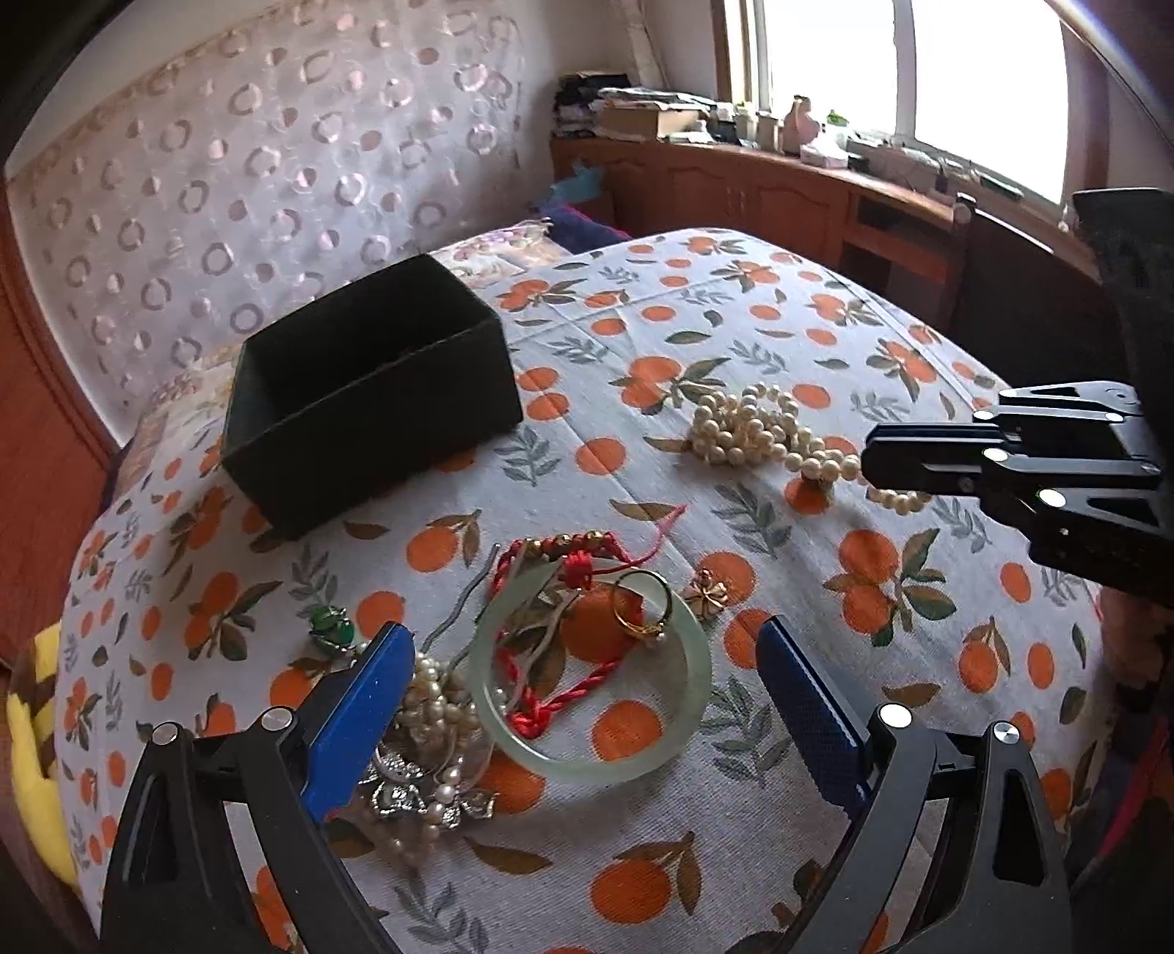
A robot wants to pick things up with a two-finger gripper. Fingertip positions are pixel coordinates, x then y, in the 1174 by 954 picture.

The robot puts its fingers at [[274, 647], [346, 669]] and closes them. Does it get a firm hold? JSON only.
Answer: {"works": false, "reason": "slips"}

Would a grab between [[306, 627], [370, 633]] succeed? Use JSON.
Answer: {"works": true}

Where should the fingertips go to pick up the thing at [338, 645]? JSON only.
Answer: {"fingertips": [[302, 627], [374, 636]]}

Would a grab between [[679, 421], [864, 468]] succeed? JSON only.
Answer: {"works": true}

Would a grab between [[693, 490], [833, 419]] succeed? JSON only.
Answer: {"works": false, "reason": "slips"}

